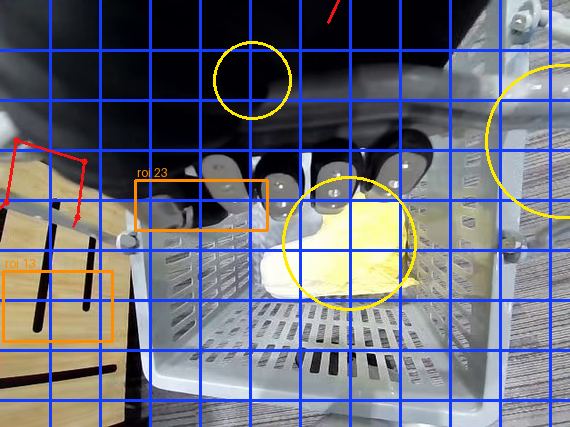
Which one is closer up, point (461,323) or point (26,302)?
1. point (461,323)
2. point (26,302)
1. point (461,323)
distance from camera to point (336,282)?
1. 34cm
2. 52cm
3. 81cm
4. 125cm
1. 34cm
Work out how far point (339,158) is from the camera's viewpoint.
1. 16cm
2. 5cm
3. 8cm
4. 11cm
3. 8cm
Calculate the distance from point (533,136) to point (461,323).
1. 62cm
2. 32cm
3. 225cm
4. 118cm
1. 62cm
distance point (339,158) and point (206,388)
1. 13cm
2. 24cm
2. 24cm
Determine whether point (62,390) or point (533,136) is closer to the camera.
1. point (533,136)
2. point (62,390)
2. point (62,390)
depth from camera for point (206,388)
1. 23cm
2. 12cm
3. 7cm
1. 23cm
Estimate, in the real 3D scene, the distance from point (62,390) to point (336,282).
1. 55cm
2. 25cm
1. 55cm
